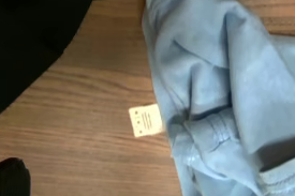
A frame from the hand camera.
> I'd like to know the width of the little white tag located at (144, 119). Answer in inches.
0.9 in
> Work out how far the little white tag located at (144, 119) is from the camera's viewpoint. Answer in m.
0.270 m
